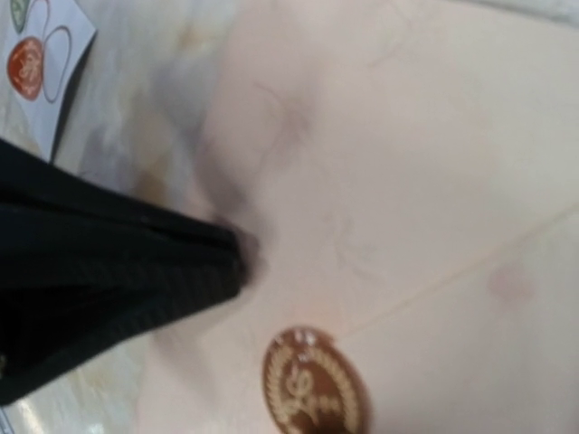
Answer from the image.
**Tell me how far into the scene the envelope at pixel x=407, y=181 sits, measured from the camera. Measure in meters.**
approximately 0.079 meters

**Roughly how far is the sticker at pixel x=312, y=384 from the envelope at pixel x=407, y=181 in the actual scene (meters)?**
approximately 0.047 meters

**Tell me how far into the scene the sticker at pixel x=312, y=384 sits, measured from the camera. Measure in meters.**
approximately 0.094 meters

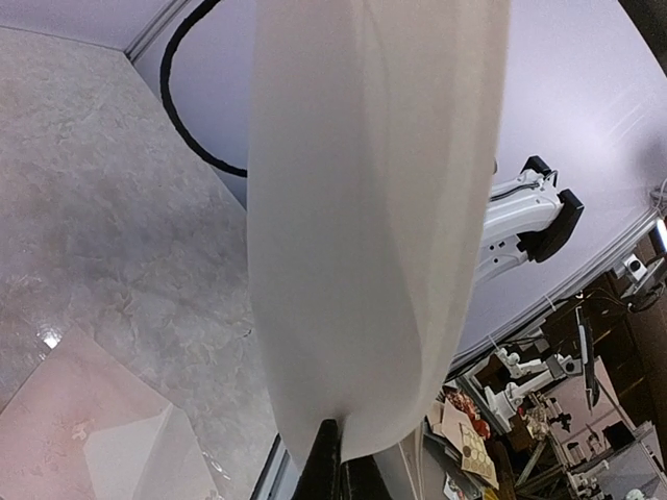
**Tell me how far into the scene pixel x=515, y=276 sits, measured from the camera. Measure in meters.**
approximately 0.713 meters

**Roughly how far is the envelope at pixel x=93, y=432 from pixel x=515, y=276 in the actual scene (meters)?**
approximately 0.758 meters

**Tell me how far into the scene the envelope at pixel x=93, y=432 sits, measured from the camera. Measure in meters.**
approximately 0.211 meters

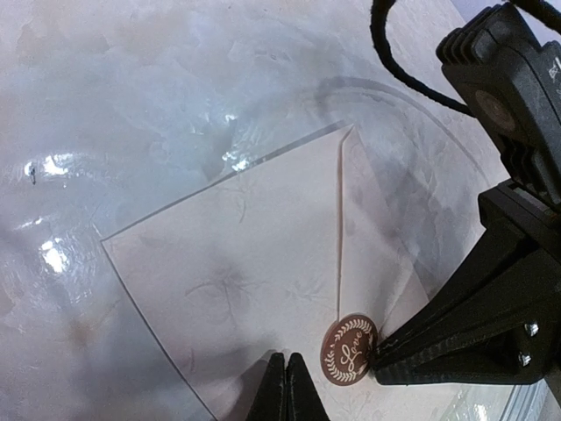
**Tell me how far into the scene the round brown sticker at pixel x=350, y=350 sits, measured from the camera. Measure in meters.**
approximately 0.114 meters

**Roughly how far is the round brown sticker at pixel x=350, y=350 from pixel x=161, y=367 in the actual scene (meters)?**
approximately 0.072 meters

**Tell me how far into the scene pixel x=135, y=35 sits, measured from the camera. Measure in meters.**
approximately 0.097 meters

